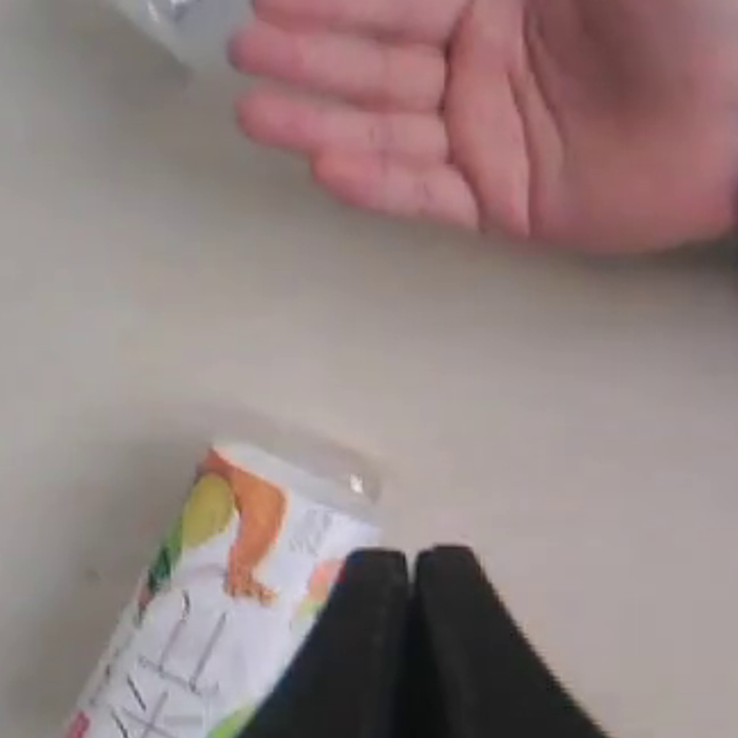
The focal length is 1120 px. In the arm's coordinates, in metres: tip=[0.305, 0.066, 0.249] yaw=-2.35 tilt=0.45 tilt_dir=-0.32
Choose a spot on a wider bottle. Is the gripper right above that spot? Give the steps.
Wider bottle: at (208, 648)
Spot straight below the gripper: (553, 456)
Offset right in the image: about -0.099 m
Offset up in the image: about -0.055 m
Image right, in the arm's axes = (cos(yaw), sin(yaw)) = (cos(-2.35), sin(-2.35)) = (-0.703, -0.711)
Image up, in the arm's axes = (-sin(yaw), cos(yaw)) = (0.711, -0.703)
Move = offset right * image right + offset up * image up = -0.099 * (-0.703, -0.711) + (-0.055) * (0.711, -0.703) = (0.030, 0.109) m
New position = tip + move = (0.305, 0.066) + (0.030, 0.109) = (0.335, 0.175) m
Length of the move = sqrt(0.030^2 + 0.109^2) = 0.113 m
Lined up (within 0.02 m)? 0.113 >= 0.02, so no
